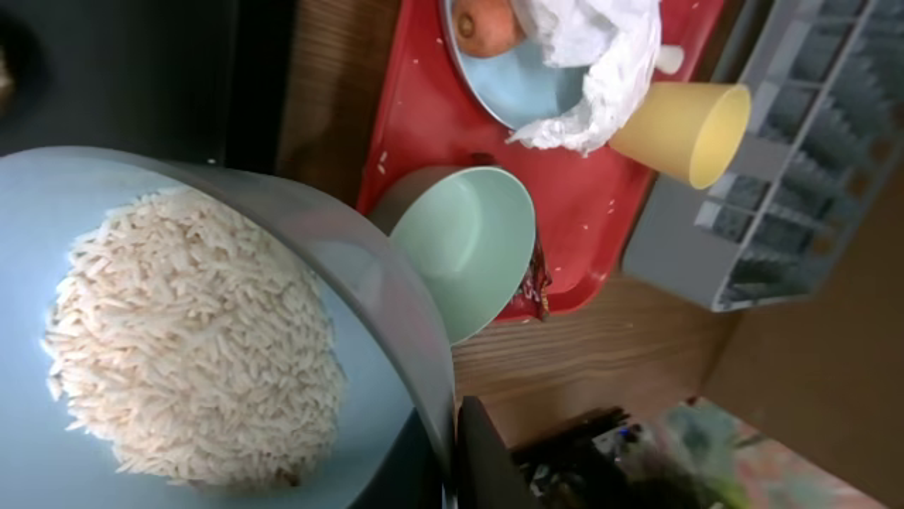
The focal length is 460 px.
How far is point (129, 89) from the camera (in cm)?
18.1
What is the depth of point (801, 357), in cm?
85.8
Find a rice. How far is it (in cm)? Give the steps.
Position in the image: (195, 373)
Endpoints: (53, 309), (339, 369)
Size in the image = sqrt((339 - 53)^2 + (369 - 309)^2) = 292 px
Real size: about 6.5 cm
Distance from the camera = focal length * real size / size in the image = 460 * 6.5 / 292 = 10.2 cm
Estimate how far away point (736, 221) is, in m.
0.432
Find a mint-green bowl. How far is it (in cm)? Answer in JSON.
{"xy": [454, 214], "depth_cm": 31.0}
